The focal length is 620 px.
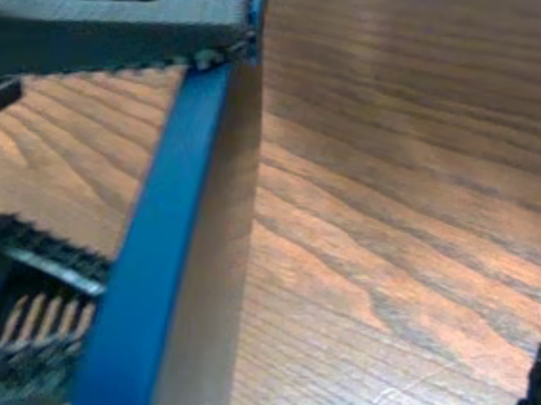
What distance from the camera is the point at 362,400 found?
241 mm

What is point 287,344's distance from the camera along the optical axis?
0.859 feet

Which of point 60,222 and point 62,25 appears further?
point 60,222

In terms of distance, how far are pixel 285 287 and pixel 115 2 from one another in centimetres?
18.6

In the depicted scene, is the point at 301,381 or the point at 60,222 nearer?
the point at 301,381

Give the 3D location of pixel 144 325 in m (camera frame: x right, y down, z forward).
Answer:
(-0.013, 0.012, 0.062)

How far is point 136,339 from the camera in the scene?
2.40 inches

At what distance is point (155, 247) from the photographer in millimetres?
70

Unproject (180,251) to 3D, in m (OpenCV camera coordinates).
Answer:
(-0.010, 0.005, 0.069)

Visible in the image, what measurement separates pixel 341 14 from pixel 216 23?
19.6cm

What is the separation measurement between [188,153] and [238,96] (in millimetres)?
29

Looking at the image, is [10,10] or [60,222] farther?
[60,222]

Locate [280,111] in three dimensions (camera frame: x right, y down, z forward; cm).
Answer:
(0.4, -4.2, 28.8)

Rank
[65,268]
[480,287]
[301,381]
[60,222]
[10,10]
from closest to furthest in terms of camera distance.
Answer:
[10,10]
[65,268]
[480,287]
[301,381]
[60,222]

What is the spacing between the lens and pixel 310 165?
10.78 inches

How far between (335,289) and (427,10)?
0.399 feet

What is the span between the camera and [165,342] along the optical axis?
2.41 inches

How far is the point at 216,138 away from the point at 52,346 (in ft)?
0.273

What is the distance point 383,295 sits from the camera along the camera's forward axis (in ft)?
0.806

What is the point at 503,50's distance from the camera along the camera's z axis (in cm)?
24.3

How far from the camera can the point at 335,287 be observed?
0.840ft

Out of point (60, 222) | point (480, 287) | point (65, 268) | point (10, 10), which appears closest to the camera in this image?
point (10, 10)

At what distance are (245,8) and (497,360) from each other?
16.3 cm
